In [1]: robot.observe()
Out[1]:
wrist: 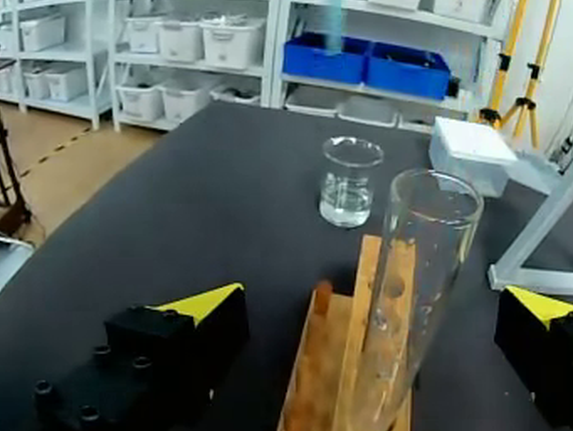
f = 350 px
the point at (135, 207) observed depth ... 40.1 centimeters.
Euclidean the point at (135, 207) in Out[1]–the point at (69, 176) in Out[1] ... 182.7 centimeters.
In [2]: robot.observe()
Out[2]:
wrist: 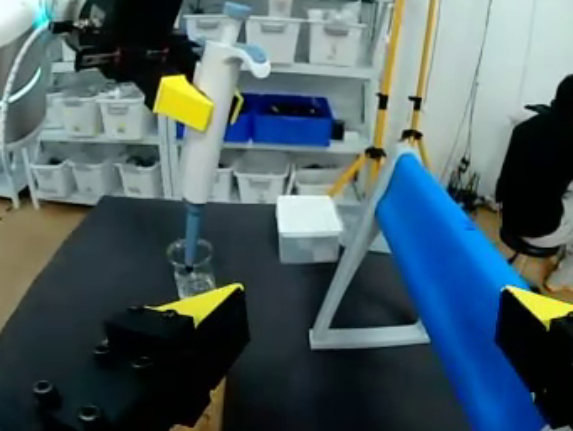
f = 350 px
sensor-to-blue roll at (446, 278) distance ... 19.1 centimeters.
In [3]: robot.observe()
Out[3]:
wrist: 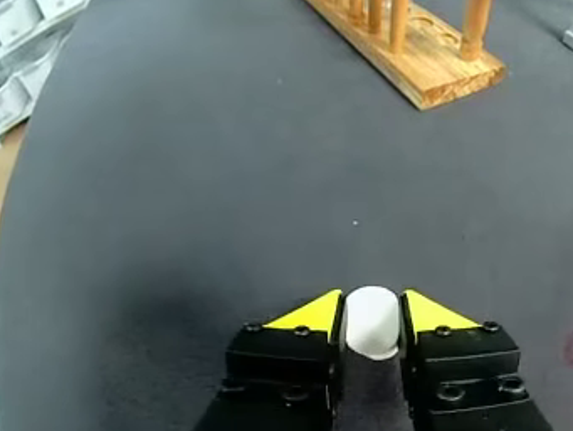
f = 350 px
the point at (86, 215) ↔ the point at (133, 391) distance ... 10.6 centimeters.
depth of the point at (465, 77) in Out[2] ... 214.6 centimeters.
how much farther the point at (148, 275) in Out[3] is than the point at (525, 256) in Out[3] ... 3.4 centimeters.
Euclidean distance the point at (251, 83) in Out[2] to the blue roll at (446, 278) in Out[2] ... 227.9 centimeters.
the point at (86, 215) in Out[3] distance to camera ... 18.9 centimeters.
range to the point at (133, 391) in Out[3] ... 12.9 centimeters.
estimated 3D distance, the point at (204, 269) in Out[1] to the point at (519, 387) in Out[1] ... 29.5 centimeters.
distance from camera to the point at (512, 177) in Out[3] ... 14.8 centimeters.
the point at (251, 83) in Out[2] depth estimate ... 225.5 centimeters.
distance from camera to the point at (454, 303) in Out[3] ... 12.4 centimeters.
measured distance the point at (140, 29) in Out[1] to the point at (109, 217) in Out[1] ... 202.5 centimeters.
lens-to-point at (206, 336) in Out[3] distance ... 13.9 centimeters.
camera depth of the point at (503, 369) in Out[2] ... 12.6 centimeters.
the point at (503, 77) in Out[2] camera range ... 213.1 centimeters.
